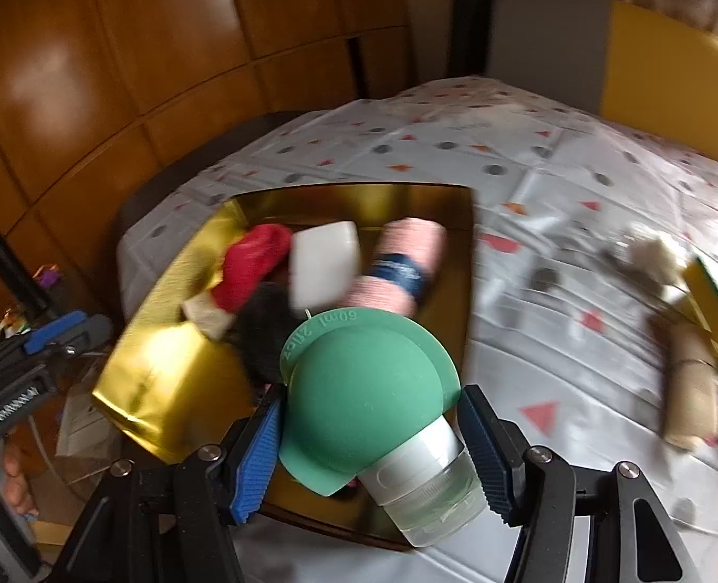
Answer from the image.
What's the depth to the green silicone bulb? (Unit: inches) Number only. It may not be in the frame, in which case answer n/a. Answer: 3.7
How far is the patterned tablecloth at (x=560, y=232) away from the surface at (x=489, y=199)? (Unit: inches) Number only. It may not be in the frame, in which case answer n/a. Answer: 3.5
Depth estimate for the surface at (x=331, y=186), please. (Unit: inches) Number only. Answer: 12.4
Estimate depth: the surface at (x=560, y=366). (Unit: inches) Number only. Answer: 7.7
What is the distance between the camera and the gold tray at (x=166, y=358)? (Unit: inches) Number only. It may not be in the frame, in which case answer n/a. Answer: 10.7
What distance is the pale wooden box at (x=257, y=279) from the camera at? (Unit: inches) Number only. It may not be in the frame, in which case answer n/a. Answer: n/a
